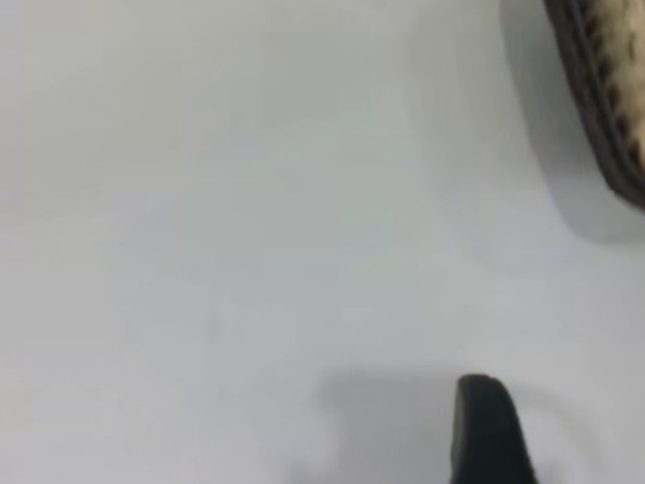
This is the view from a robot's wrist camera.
The basket located at (575, 91) sits 416mm from the camera.
The direct distance between the point at (130, 134) and the basket located at (575, 91) works out to 300mm.
The depth of the point at (17, 167) is 545mm.
The distance separating the point at (508, 39) and the point at (291, 139) is roughly 160mm.
The estimated distance from the point at (332, 146) to the point at (17, 167) is 224mm.
The point at (168, 150) and the point at (478, 347) sit about 250mm from each other.
